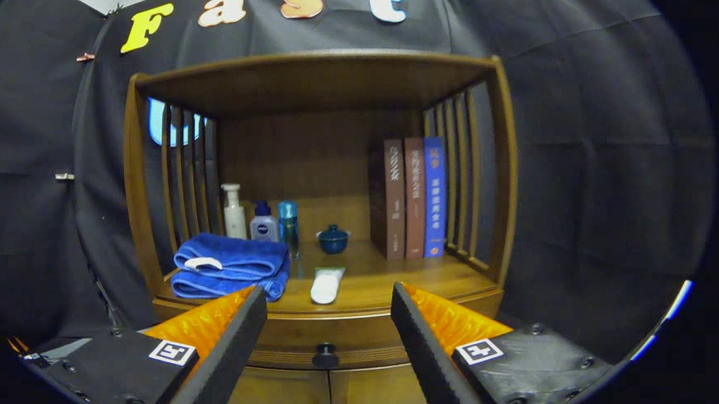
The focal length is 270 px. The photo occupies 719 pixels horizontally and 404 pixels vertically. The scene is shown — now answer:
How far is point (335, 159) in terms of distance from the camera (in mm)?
648

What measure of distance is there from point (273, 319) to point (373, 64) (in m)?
0.42

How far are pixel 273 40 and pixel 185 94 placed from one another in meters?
0.79

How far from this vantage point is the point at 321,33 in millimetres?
915

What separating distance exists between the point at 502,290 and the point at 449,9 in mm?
1476

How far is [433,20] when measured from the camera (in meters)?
1.00

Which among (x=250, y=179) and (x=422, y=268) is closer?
(x=422, y=268)

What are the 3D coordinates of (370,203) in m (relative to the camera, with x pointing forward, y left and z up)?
(0.659, -0.027, -0.004)

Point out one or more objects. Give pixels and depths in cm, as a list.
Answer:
- dark blue lidded cup (332, 240): 55.9 cm
- folded blue towel (229, 266): 36.6 cm
- small dark round knob (324, 356): 30.0 cm
- polished wooden countertop (373, 280): 43.8 cm
- white pump bottle (232, 211): 50.9 cm
- small white-and-blue bottle (264, 222): 54.1 cm

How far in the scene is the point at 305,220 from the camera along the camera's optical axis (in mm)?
662

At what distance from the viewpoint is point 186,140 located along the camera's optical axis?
1.516 feet

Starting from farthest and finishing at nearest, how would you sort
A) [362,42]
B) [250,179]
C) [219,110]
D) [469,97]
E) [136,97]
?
[362,42] → [250,179] → [219,110] → [469,97] → [136,97]

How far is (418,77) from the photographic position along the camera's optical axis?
37.7 cm

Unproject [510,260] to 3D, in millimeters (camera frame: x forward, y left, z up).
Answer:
(906, -590, -270)

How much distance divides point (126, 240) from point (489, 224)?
154.5cm

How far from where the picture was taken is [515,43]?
29.00 inches

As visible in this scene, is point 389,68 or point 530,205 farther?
point 530,205

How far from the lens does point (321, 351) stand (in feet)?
1.04
